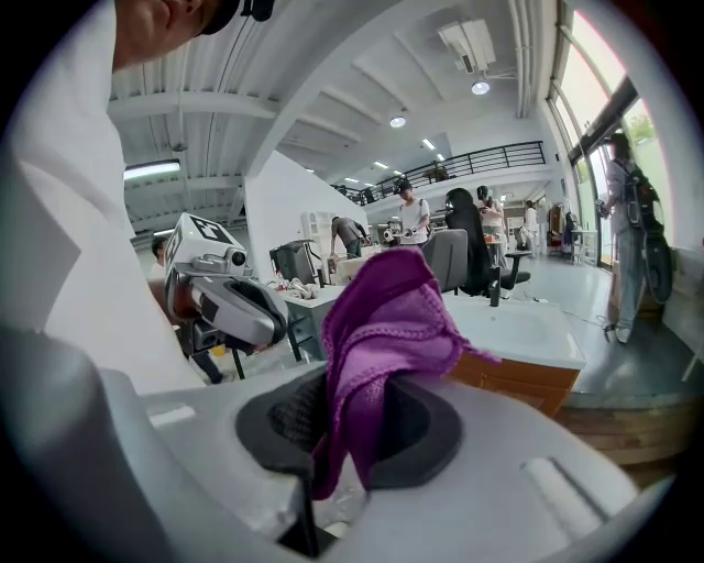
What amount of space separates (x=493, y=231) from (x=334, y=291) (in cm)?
261.0

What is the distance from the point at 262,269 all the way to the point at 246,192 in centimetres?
138.1

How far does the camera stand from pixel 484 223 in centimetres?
217.0

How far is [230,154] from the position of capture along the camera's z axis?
74.20 inches

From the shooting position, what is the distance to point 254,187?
2503 mm

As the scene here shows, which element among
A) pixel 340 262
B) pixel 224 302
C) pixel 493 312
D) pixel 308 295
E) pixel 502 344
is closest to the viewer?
pixel 224 302

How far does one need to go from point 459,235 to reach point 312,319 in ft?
3.713

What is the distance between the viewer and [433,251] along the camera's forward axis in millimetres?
962

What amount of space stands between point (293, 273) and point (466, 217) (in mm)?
2421

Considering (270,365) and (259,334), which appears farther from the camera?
(270,365)

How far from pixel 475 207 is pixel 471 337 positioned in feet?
3.205

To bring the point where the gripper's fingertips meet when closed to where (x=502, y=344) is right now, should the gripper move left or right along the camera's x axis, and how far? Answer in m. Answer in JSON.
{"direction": "right", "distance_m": 0.494}

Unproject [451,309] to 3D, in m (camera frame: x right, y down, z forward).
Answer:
(0.484, 0.146, 0.750)

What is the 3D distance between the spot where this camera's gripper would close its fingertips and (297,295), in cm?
139.3

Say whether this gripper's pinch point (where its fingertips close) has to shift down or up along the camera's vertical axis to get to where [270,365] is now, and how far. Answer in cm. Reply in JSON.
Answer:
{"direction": "down", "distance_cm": 92.9}

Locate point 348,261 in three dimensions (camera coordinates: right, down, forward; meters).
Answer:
(-0.060, -0.198, 1.717)

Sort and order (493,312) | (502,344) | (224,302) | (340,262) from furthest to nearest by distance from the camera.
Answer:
(340,262), (493,312), (502,344), (224,302)

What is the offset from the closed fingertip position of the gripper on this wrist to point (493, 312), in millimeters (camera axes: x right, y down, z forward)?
(649, 98, 520)

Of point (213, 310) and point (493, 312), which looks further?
point (493, 312)

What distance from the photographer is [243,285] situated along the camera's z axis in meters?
0.198

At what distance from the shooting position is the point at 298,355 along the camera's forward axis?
168.3 cm

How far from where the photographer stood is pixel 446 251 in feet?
3.221

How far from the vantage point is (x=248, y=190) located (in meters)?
2.377

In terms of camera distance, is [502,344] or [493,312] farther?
[493,312]

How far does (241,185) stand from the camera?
255.6 cm

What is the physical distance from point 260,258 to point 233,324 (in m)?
2.998

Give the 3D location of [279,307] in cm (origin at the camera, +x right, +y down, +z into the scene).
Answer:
(-8.8, 3.3, 18.8)
